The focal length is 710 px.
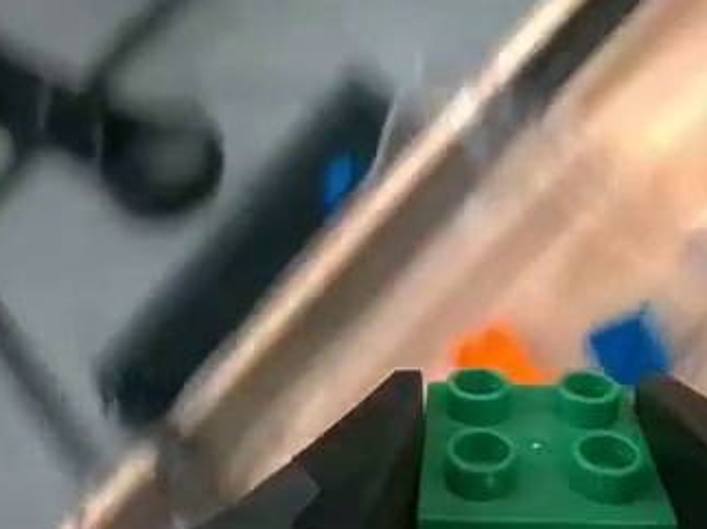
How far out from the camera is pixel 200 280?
809 millimetres

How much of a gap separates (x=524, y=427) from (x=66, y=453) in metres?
1.524

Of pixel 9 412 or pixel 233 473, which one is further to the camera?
pixel 9 412

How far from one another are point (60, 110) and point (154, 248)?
0.355m

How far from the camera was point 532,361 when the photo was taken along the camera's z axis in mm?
342

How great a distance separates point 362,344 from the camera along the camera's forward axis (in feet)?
1.258

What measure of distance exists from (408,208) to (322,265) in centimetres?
5.4

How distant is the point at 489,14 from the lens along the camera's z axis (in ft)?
4.286

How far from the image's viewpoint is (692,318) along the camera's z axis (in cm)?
31.9

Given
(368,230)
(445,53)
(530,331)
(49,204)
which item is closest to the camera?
(530,331)

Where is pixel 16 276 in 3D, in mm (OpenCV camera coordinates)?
(-687, 26, 1597)

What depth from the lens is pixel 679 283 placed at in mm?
324

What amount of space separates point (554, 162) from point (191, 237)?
1.162 m

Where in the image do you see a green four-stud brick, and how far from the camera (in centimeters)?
[546, 501], 8.1 centimeters

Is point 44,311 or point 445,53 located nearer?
point 445,53

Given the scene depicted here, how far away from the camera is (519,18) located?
4.198 feet

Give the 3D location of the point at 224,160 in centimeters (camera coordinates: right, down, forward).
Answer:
(-24.8, -20.5, 146.9)

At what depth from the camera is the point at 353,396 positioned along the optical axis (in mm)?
380
